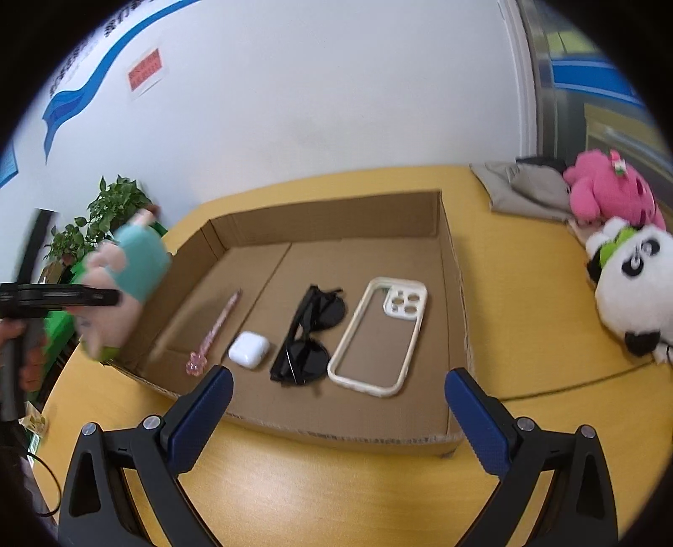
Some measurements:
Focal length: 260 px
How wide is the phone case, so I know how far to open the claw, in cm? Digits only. 7.5
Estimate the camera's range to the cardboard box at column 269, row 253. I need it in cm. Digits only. 45.0
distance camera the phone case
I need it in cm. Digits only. 25.0
